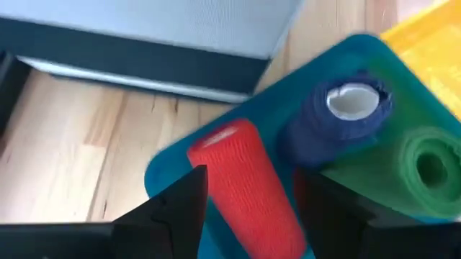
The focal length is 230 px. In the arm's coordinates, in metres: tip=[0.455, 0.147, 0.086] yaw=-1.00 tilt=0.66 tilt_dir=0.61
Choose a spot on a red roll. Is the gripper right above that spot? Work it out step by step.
Red roll: pixel (248, 188)
Going straight down, the gripper lands at: (251, 178)
Offset right in the image ≈ -0.001 m
Offset up in the image ≈ -0.005 m
Image right, in the arm's axes = (cos(yaw), sin(yaw)) = (cos(-1.00), sin(-1.00)) = (0.540, -0.841)
Image up, in the arm's axes = (-sin(yaw), cos(yaw)) = (0.841, 0.540)
Move = offset right * image right + offset up * image up = -0.001 * (0.540, -0.841) + (-0.005) * (0.841, 0.540) = (-0.005, -0.002) m
Target = tip + move = (0.455, 0.147) + (-0.005, -0.002) = (0.450, 0.145) m
Distance to move = sqrt((-0.005)^2 + (-0.002)^2) = 0.005 m
Lined up (within 0.02 m)? 0.005 < 0.02, so yes
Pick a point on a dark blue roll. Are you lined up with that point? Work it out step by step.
Dark blue roll: pixel (338, 118)
Going straight down, the gripper lands at: (251, 178)
Offset right in the image ≈ 0.039 m
Offset up in the image ≈ 0.021 m
Image right, in the arm's axes = (cos(yaw), sin(yaw)) = (cos(-1.00), sin(-1.00)) = (0.540, -0.841)
Image up, in the arm's axes = (-sin(yaw), cos(yaw)) = (0.841, 0.540)
Move = offset right * image right + offset up * image up = 0.039 * (0.540, -0.841) + 0.021 * (0.841, 0.540) = (0.039, -0.021) m
Target = tip + move = (0.455, 0.147) + (0.039, -0.021) = (0.494, 0.126) m
Distance to move = sqrt(0.039^2 + (-0.021)^2) = 0.044 m
Lined up (within 0.02 m)? 0.044 >= 0.02, so no
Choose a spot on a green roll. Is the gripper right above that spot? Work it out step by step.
Green roll: pixel (426, 169)
Going straight down, the gripper lands at: (251, 178)
Offset right in the image ≈ 0.079 m
Offset up in the image ≈ 0.001 m
Image right, in the arm's axes = (cos(yaw), sin(yaw)) = (cos(-1.00), sin(-1.00)) = (0.540, -0.841)
Image up, in the arm's axes = (-sin(yaw), cos(yaw)) = (0.841, 0.540)
Move = offset right * image right + offset up * image up = 0.079 * (0.540, -0.841) + 0.001 * (0.841, 0.540) = (0.044, -0.066) m
Target = tip + move = (0.455, 0.147) + (0.044, -0.066) = (0.499, 0.081) m
Distance to move = sqrt(0.044^2 + (-0.066)^2) = 0.079 m
Lined up (within 0.02 m)? 0.079 >= 0.02, so no
